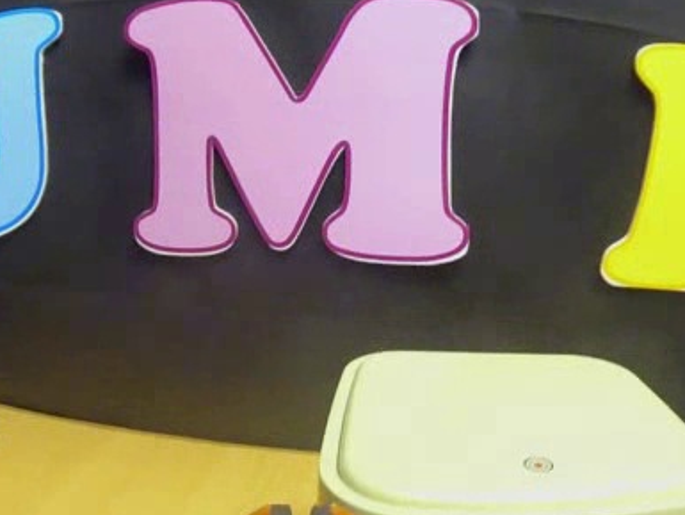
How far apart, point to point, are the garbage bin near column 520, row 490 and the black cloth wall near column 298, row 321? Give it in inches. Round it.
17 in.

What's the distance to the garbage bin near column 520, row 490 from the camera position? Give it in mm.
206 mm.

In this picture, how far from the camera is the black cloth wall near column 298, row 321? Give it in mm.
621 mm.

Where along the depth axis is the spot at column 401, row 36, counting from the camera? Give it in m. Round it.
0.50 m.

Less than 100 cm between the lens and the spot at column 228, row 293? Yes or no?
Yes.

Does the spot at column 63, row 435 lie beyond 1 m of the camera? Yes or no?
No.

